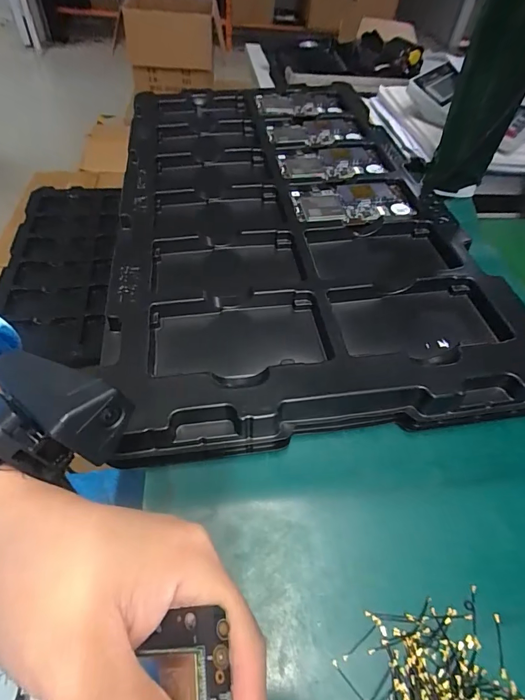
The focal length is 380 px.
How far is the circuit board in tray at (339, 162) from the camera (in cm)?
45.6
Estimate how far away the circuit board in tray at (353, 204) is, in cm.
40.6
